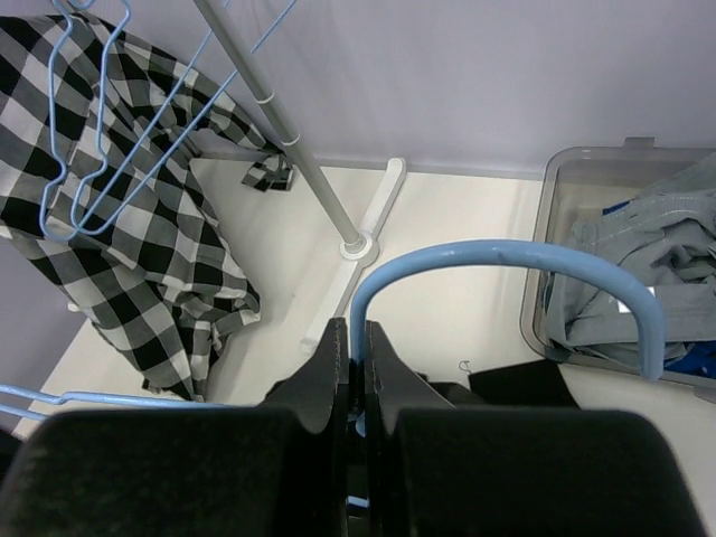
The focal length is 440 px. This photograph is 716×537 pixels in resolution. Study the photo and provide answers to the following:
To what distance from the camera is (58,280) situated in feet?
1.61

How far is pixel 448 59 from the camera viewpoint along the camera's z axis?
58.7cm

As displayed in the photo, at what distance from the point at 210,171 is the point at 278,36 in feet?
1.25

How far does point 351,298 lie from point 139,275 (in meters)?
0.30

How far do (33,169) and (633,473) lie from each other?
62.7cm

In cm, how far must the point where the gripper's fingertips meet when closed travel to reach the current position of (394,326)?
48.8

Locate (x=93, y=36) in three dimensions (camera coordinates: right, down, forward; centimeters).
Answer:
(-39.8, -35.1, 64.1)

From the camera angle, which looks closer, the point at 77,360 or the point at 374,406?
the point at 374,406

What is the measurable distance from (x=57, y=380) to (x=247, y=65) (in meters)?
0.67

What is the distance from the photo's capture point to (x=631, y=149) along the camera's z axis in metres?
0.57

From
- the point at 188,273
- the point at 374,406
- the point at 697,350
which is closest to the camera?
the point at 374,406

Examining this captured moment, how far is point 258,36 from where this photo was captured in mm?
663

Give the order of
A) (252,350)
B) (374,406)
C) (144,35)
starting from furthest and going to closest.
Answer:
(144,35) > (252,350) > (374,406)

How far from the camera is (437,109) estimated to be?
66.6cm

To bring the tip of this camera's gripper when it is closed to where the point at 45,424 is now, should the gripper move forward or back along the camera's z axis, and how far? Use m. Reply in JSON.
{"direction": "back", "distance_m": 0.114}

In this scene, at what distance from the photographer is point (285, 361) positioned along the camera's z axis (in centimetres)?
65.2

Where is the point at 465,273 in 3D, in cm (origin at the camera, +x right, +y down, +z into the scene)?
(15.2, 0.0, 64.4)

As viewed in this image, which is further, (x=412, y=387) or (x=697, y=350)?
(x=697, y=350)

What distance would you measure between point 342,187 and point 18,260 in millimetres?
568

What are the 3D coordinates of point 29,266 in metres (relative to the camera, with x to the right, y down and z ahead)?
(-0.577, -0.011, 0.750)

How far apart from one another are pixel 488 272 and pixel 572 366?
0.558ft

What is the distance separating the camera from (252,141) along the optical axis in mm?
846

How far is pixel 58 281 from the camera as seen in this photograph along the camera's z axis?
49.1 cm

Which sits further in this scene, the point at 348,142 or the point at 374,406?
the point at 348,142

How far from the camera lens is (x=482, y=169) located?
73.2 centimetres

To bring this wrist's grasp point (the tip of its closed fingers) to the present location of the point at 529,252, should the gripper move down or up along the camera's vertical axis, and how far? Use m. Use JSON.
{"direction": "up", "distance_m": 0.024}

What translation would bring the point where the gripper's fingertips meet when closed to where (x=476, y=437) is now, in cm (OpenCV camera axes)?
(1.0, -0.7, -11.6)
